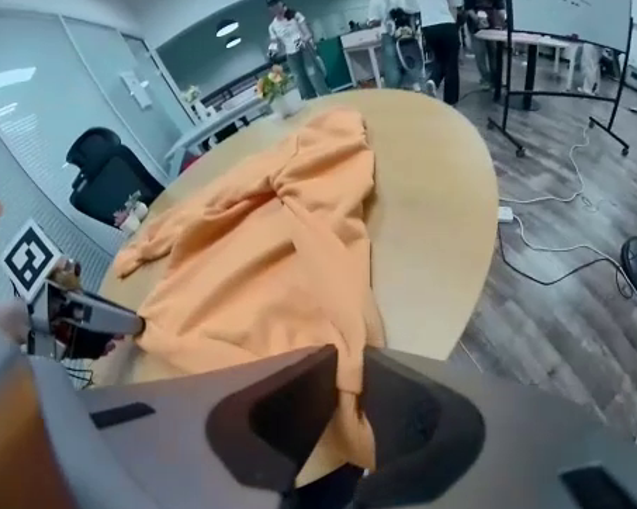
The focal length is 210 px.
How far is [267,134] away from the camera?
1.830ft

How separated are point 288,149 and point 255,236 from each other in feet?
0.49

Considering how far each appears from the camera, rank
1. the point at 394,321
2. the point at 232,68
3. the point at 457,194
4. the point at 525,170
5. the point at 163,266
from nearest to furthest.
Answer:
the point at 394,321 → the point at 457,194 → the point at 163,266 → the point at 525,170 → the point at 232,68

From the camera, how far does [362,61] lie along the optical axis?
2.80 m

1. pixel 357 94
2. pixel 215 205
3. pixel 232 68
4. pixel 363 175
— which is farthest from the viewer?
pixel 232 68

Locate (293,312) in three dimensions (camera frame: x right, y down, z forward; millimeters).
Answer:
(-19, 43, 156)

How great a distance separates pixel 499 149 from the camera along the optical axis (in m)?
1.11

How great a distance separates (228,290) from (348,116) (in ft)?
0.99

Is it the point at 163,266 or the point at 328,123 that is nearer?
the point at 328,123

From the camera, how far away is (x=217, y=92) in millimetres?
2945

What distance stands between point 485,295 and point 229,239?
0.96 m

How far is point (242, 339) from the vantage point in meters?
0.16

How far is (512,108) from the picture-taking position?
1.32 metres

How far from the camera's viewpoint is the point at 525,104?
120.7cm

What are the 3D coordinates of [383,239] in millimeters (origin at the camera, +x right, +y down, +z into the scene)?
(58, -13, 185)

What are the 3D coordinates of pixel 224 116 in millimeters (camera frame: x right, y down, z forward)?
(-734, -1013, 1372)

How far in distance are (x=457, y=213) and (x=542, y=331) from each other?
894 millimetres

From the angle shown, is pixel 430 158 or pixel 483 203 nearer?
pixel 483 203

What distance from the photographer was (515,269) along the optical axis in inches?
27.79

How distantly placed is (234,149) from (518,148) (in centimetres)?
176.2

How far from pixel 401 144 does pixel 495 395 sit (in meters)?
0.31

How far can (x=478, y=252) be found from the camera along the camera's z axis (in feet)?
0.44

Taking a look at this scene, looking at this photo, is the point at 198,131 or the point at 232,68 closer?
the point at 198,131
